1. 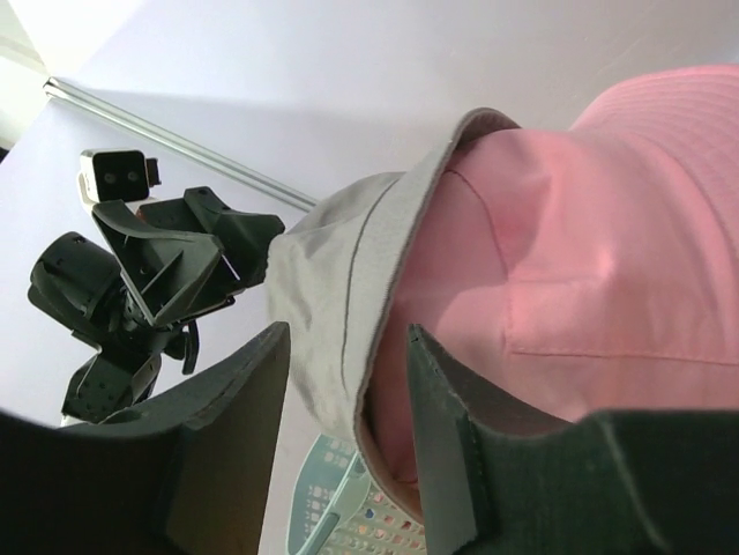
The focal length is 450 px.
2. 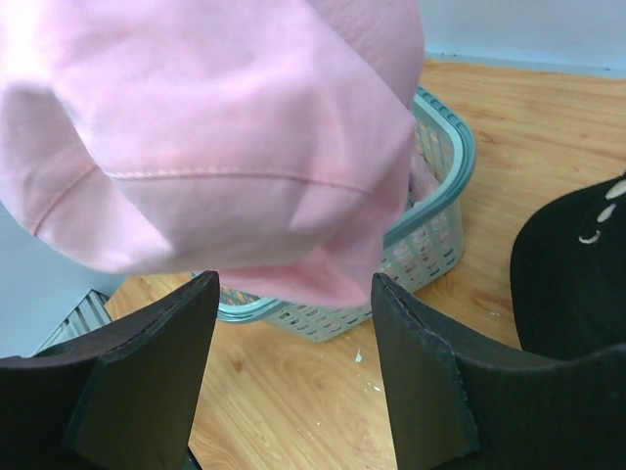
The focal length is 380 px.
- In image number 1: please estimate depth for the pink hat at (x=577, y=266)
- 6 inches
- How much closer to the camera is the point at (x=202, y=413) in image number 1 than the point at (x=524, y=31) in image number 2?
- 18 inches
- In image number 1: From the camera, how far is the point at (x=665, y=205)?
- 7 inches
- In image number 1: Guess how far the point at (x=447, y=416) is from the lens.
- 3 inches
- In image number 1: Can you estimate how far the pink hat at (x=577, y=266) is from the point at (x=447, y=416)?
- 4 inches
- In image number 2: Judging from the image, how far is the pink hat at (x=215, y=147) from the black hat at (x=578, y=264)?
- 9 inches
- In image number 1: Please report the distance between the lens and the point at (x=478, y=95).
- 23 inches
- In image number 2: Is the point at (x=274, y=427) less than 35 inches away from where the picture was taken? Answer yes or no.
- yes
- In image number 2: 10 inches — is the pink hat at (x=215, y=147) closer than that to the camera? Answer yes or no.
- yes
